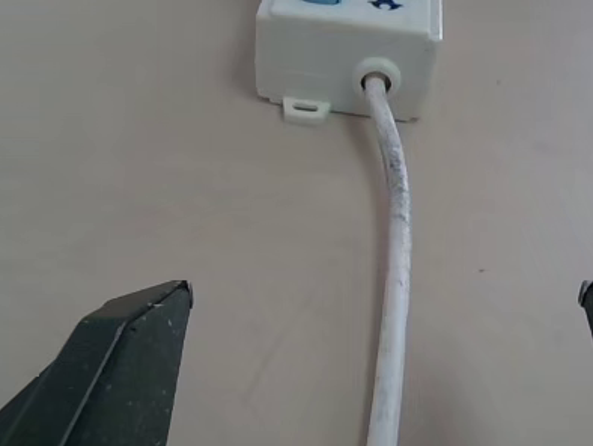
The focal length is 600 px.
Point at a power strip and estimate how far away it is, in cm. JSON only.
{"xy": [339, 21], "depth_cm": 17.6}
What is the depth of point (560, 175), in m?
0.20
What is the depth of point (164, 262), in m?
0.16
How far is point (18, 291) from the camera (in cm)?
14.8
